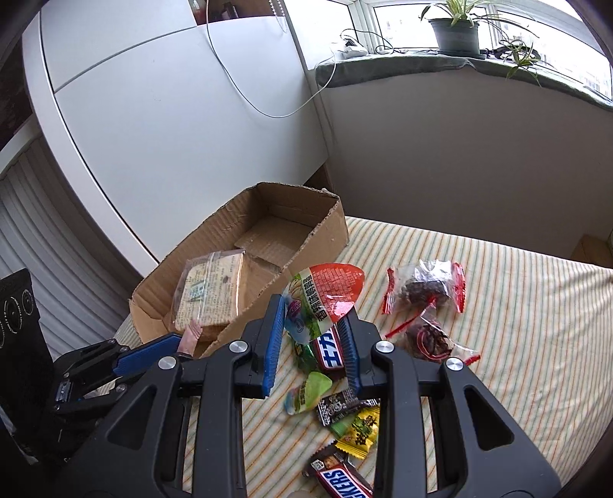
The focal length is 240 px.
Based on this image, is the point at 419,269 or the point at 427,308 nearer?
the point at 427,308

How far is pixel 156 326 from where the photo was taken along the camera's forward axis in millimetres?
252

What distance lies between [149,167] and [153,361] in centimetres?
34.0

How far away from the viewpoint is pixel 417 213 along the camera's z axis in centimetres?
73.3

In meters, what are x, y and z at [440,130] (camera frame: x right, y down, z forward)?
(0.352, -0.296, 0.503)

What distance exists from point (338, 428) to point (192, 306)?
0.189 m

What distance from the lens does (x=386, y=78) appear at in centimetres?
48.6

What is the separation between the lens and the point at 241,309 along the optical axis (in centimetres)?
22.7

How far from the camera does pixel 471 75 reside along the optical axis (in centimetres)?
34.6

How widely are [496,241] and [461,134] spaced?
15.32 inches

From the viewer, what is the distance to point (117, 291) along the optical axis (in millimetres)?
405

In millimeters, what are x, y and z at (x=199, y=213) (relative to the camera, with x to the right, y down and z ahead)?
(-218, -58, 436)

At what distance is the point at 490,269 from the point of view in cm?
20.3

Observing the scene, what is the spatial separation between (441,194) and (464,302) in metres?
0.559

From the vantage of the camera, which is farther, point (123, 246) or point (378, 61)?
point (378, 61)

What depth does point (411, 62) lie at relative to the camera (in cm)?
41.6

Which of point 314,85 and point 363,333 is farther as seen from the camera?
point 314,85
